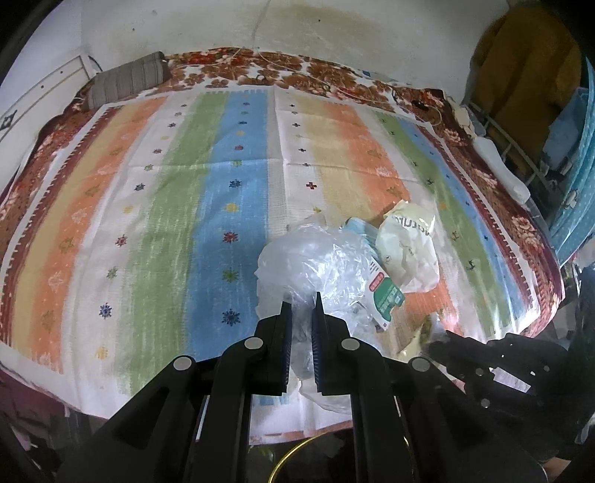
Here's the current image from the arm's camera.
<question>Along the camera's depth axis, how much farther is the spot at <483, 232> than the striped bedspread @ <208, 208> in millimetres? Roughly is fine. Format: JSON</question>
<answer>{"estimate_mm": 127}</answer>
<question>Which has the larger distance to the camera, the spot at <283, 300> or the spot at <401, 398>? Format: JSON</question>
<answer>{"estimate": "spot at <283, 300>"}</answer>
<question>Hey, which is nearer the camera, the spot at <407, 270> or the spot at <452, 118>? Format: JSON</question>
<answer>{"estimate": "spot at <407, 270>"}</answer>
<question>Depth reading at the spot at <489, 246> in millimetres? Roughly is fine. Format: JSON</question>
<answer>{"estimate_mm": 448}</answer>
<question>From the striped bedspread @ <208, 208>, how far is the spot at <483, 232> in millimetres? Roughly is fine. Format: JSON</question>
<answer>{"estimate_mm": 656}</answer>
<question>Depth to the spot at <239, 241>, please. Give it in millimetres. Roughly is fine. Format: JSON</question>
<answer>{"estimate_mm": 326}</answer>
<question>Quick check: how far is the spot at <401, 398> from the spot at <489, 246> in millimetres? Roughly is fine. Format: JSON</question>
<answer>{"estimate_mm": 602}</answer>
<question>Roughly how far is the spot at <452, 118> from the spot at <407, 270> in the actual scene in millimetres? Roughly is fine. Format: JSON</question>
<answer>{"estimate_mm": 1046}</answer>
